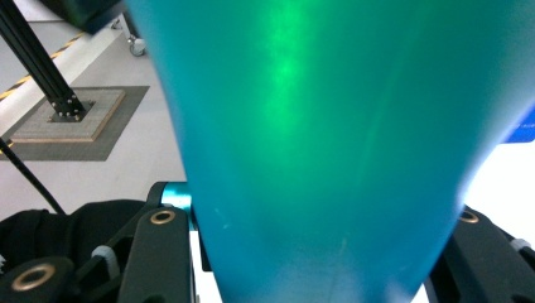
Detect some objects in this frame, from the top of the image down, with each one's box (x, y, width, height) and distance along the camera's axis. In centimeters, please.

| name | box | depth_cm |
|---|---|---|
| black metal post | [0, 0, 86, 121] | 112.3 |
| caster wheel | [130, 43, 15, 14] | 188.4 |
| gray floor mat | [4, 86, 145, 76] | 125.1 |
| blue object | [505, 106, 30, 37] | 29.5 |

